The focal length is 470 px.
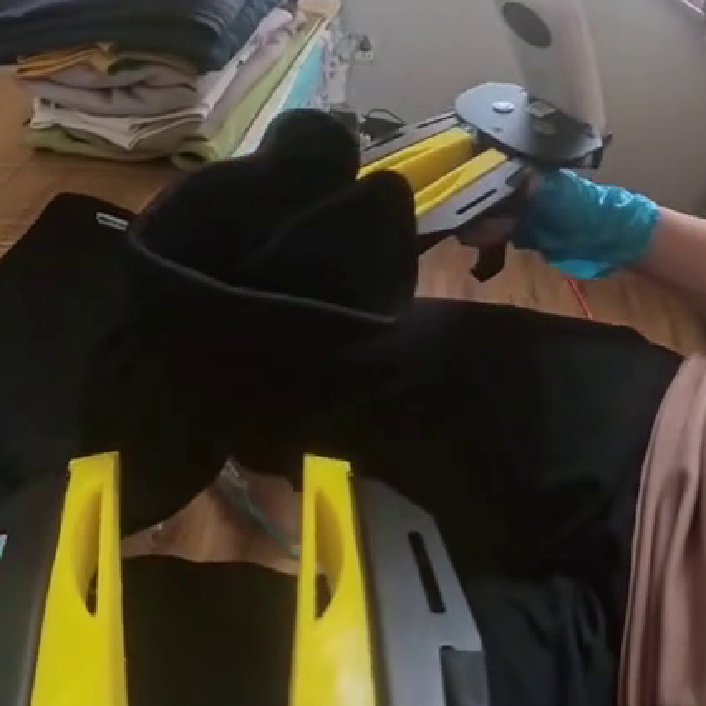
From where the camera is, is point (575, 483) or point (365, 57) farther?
point (365, 57)

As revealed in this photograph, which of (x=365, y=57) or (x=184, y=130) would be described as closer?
(x=184, y=130)

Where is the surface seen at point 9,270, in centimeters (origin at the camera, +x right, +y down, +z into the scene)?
(-34.9, -10.5, 40.4)

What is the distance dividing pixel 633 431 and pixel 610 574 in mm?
96

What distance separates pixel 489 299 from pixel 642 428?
1.130m

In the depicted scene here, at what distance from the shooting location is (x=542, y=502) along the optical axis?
0.961 feet

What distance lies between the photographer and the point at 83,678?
50 mm

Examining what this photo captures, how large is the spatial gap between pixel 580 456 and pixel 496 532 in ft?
0.248

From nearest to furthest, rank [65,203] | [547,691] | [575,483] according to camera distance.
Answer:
[547,691]
[575,483]
[65,203]

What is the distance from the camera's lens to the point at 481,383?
33.8 centimetres

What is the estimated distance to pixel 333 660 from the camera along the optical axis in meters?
0.064

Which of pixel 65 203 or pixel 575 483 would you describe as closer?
pixel 575 483

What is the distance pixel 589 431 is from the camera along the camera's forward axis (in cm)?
30.3

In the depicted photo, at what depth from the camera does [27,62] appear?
0.460 m

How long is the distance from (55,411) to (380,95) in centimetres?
175.3

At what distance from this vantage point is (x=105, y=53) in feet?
1.488

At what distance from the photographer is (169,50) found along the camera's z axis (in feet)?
1.482

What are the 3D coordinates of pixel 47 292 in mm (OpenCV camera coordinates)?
(-289, -72, 392)

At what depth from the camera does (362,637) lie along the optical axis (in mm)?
69

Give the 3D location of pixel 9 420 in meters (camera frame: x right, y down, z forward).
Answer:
(-0.269, 0.044, 0.300)

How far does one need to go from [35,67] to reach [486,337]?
0.614 meters

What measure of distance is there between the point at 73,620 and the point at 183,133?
615 millimetres

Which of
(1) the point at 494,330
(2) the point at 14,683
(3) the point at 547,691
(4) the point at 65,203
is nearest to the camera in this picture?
(2) the point at 14,683
